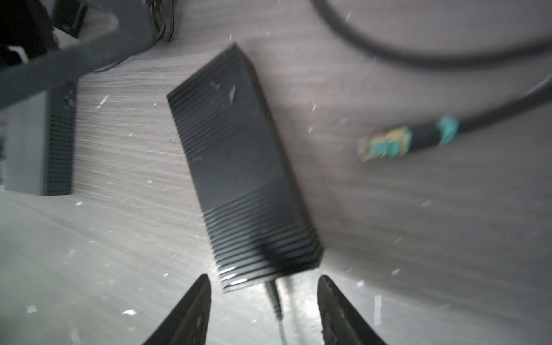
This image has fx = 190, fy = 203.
Question: Sideways move to line up with the plug at column 272, row 291, please.
Answer: right: 0.7 centimetres

Question: How far forward is the plug at column 272, row 291, measured from the fingertips along where the gripper points?
Answer: 2.2 centimetres

Question: How much should the hand move up or down, in its own frame, to line up with the plug at column 272, row 291?
Answer: down: 3.8 centimetres

